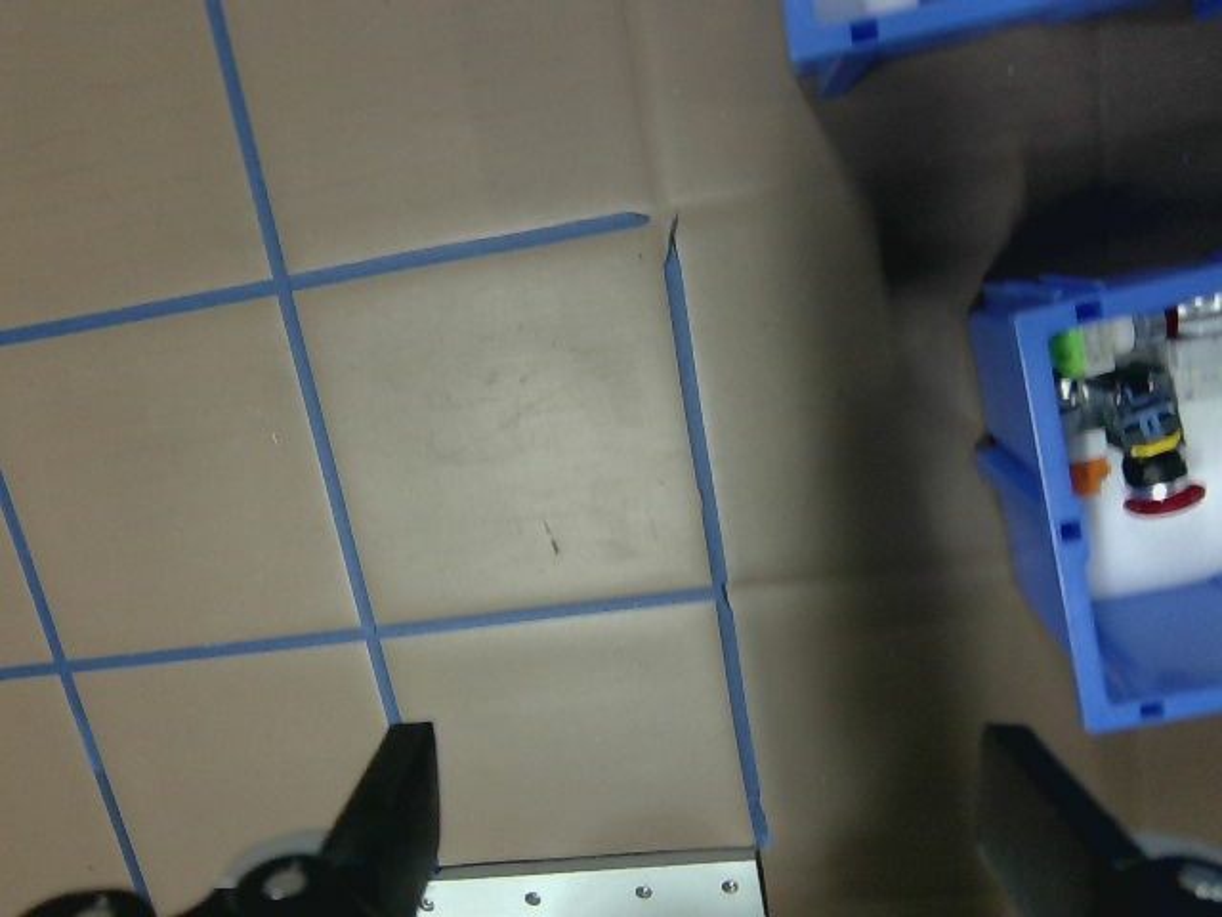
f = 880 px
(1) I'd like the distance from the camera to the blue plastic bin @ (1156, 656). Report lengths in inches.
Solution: 17.6 inches
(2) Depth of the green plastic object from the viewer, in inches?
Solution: 17.5 inches
